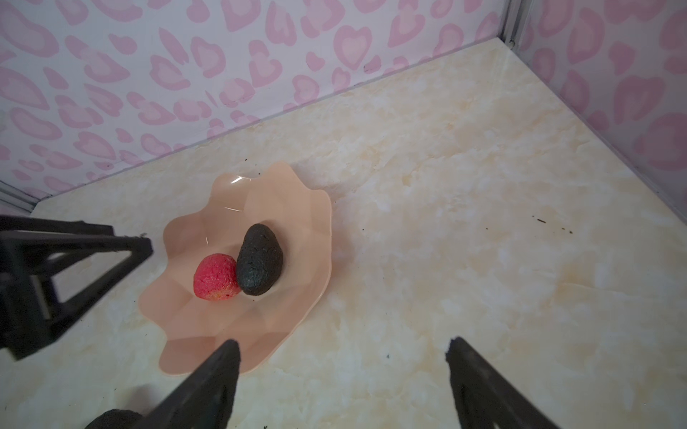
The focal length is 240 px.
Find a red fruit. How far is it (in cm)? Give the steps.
Location: (217, 276)
Endpoints: (211, 255), (219, 300)
Size in the image = √((219 − 211)² + (300 − 255)²) = 46 px
Physical size ≈ 5.3 cm
Distance = focal length × physical size / size in the image = 240 × 5.3 / 46 = 27.7 cm
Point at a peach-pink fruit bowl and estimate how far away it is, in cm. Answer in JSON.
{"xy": [297, 208], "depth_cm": 33.5}
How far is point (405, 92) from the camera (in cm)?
44.2
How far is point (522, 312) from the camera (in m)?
0.24
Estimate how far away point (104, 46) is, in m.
0.41
